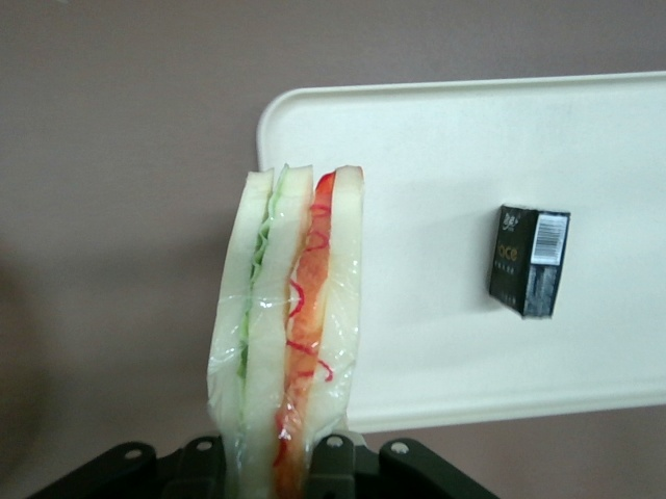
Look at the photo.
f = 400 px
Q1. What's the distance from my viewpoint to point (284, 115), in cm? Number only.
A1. 29.0

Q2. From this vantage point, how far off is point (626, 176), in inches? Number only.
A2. 12.3

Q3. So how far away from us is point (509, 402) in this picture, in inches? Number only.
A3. 13.5

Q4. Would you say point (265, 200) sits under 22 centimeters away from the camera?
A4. Yep

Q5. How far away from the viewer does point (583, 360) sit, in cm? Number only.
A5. 34.0

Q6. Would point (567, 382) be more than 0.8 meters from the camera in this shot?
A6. Nope

